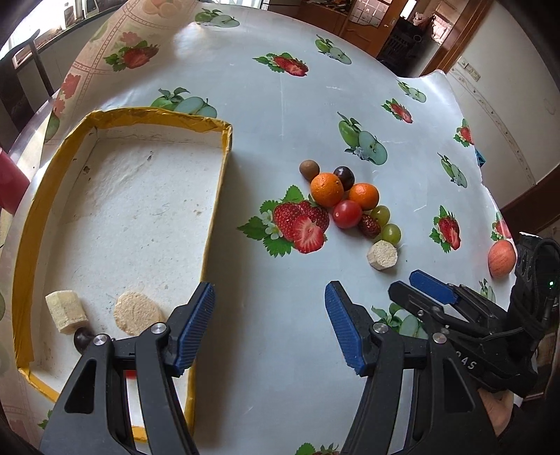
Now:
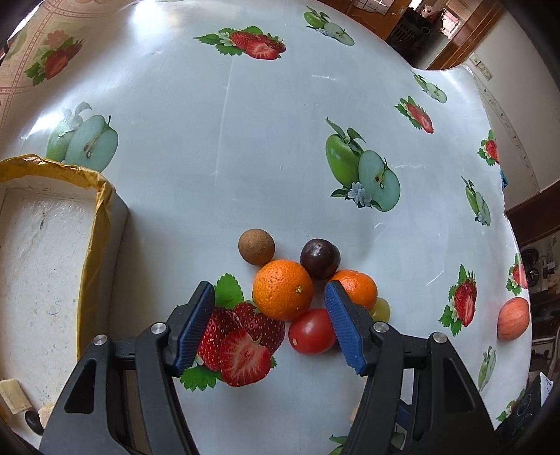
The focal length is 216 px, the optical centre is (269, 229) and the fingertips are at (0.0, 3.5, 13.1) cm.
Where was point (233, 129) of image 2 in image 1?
[288, 113]
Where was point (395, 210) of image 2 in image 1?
[385, 165]
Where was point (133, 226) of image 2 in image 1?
[233, 159]
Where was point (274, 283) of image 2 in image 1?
[321, 182]
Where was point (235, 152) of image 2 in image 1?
[291, 124]
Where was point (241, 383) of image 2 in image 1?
[307, 251]
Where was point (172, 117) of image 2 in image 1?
[251, 103]
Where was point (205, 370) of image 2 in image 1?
[284, 241]
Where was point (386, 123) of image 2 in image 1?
[376, 115]
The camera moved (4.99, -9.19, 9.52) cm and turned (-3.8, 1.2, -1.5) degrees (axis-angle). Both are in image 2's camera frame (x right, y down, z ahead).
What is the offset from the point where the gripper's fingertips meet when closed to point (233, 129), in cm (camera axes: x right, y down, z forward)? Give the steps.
Match in image 1: (288, 113)
Lens distortion: too large to triangulate
Depth ≈ 14.5 cm
Right of the camera ≈ -2.6 cm
Down from the camera ≈ -7.4 cm
Offset = (right, down, depth) - fingertips = (-2.6, -7.4, 14.5) - (0.0, 3.5, 13.1) = (-2.6, -10.9, 1.4) cm
Would the fingertips close on that exact spot? no
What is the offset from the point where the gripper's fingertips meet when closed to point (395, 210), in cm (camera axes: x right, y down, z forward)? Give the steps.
Match in image 1: (385, 165)
Lens distortion: too large to triangulate
Depth ≈ 17.8 cm
Right of the camera ≈ 11.9 cm
Down from the camera ≈ -1.8 cm
Offset = (right, down, depth) - fingertips = (11.9, -1.8, 17.8) - (0.0, 3.5, 13.1) = (11.9, -5.3, 4.7) cm
Would the fingertips close on that exact spot? no
